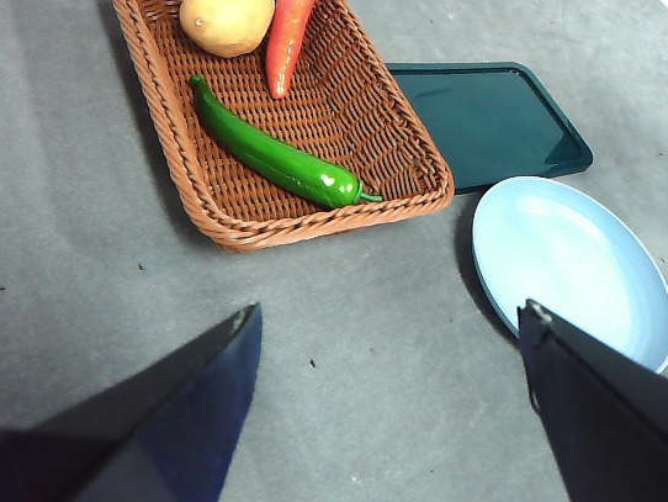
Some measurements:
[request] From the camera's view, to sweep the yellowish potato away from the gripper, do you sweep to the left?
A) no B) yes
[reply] B
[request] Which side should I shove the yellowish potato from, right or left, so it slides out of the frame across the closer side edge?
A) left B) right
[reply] B
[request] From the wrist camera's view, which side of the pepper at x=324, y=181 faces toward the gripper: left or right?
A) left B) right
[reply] B
